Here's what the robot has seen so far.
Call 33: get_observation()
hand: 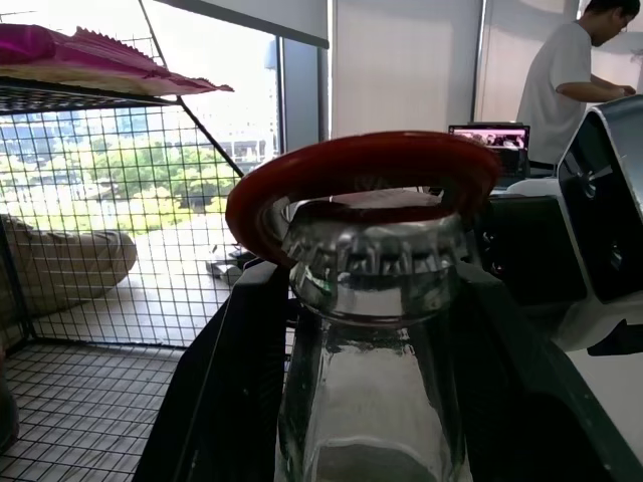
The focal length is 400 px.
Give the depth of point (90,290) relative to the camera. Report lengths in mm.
approximately 427 mm
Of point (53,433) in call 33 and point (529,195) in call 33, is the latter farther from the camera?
no
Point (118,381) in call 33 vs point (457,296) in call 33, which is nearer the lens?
point (457,296) in call 33
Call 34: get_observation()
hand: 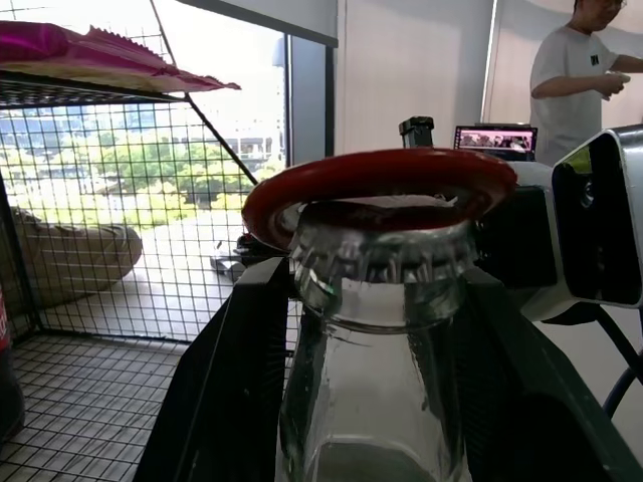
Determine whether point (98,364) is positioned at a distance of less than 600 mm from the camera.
yes
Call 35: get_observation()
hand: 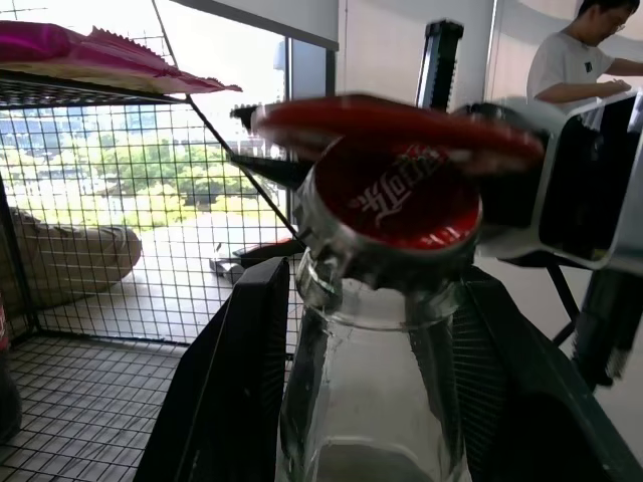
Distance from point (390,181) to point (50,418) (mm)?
approximately 301 mm
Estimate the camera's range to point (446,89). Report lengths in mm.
approximately 147 mm
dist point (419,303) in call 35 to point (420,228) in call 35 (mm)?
approximately 15 mm
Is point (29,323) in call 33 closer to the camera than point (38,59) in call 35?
no
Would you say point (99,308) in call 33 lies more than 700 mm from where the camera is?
no
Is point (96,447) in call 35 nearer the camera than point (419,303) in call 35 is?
no
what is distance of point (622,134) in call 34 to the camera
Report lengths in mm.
approximately 115 mm
